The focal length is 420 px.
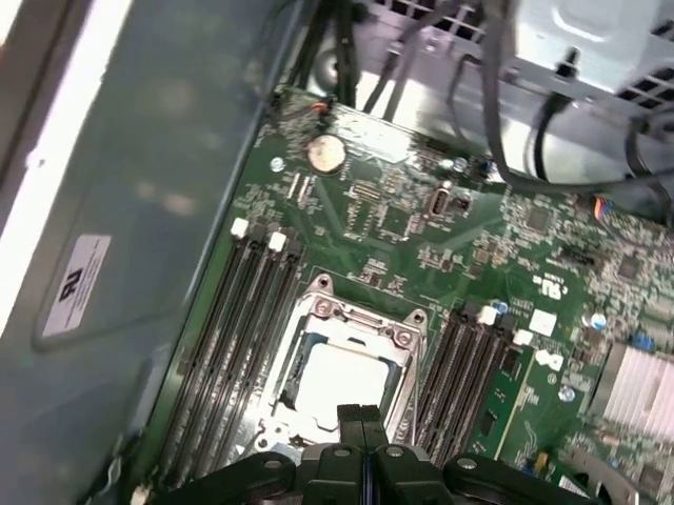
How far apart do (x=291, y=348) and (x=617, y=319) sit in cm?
18.2

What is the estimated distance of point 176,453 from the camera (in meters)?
0.23

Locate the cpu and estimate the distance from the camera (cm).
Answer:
(343, 382), 22.0 cm

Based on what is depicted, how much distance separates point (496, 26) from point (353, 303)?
0.467 ft

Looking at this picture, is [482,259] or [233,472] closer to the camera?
[233,472]

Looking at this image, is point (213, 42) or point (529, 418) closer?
point (213, 42)

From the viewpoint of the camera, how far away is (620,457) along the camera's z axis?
0.23 meters

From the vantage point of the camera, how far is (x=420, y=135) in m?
0.23

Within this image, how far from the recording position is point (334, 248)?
23.0 centimetres

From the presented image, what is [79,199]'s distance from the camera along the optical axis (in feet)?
0.35

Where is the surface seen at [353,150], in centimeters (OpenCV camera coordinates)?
(1.0, -5.8, 23.1)

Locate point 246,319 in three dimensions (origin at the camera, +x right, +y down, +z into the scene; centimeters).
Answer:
(-4.7, 3.4, 22.4)

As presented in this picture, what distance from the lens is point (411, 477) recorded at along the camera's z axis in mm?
96

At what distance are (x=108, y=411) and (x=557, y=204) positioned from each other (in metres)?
0.25

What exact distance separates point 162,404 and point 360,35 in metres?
0.24

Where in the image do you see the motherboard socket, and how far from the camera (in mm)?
(315,316), 223 mm

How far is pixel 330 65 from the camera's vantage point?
0.25 metres

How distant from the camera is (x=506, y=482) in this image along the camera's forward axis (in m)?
0.10

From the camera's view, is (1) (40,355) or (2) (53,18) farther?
(1) (40,355)
